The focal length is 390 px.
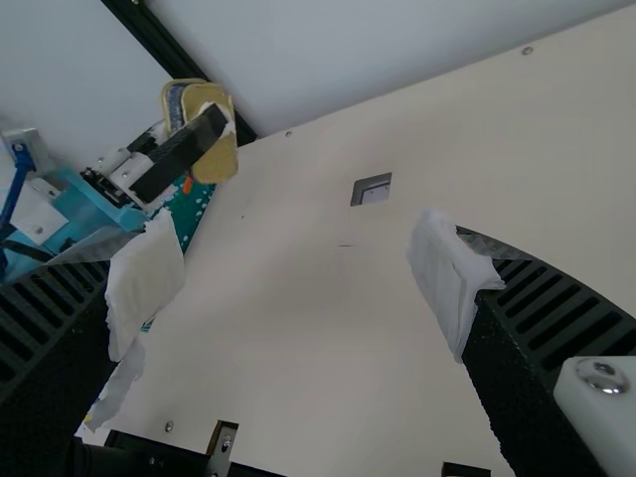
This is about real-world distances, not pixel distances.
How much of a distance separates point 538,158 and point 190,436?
0.552 metres

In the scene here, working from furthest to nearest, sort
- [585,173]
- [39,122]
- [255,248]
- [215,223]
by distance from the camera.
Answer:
[39,122], [215,223], [255,248], [585,173]

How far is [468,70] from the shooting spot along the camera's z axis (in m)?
0.603

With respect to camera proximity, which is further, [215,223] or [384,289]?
[215,223]

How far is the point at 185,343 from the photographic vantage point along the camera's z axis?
61.0cm

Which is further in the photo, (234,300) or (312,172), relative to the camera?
(312,172)

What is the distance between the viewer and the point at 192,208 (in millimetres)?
799

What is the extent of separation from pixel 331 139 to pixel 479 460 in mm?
534

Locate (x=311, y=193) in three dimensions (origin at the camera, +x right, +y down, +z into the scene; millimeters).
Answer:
(-13, -74, 647)

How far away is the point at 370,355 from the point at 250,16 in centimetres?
59.6

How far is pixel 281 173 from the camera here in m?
0.728

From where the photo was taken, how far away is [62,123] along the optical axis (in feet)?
3.425

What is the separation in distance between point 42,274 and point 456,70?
0.662m

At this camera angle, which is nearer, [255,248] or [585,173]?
[585,173]

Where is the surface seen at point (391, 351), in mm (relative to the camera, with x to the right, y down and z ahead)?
(78, 122, 422)

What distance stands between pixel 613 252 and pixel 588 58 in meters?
0.286

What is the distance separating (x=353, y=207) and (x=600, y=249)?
30.6cm

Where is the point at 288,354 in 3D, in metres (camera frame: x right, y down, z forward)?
(-0.038, 0.146, 0.493)

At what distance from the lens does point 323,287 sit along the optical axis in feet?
1.713

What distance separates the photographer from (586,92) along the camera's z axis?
46.4 centimetres

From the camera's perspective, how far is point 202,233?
764 mm

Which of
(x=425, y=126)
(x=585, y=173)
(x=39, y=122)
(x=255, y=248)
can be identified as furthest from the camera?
(x=39, y=122)

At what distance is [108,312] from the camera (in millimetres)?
85
